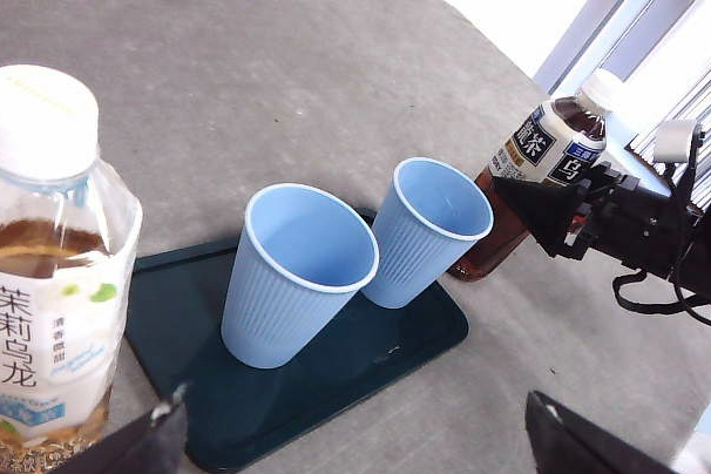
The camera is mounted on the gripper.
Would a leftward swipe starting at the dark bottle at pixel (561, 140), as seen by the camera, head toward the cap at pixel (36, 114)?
yes
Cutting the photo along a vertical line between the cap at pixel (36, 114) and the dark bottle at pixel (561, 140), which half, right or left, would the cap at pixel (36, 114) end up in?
left
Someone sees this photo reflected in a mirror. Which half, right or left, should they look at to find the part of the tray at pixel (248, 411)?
right
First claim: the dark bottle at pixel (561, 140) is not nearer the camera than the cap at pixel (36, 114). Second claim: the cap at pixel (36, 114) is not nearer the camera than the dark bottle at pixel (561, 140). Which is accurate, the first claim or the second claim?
the first claim
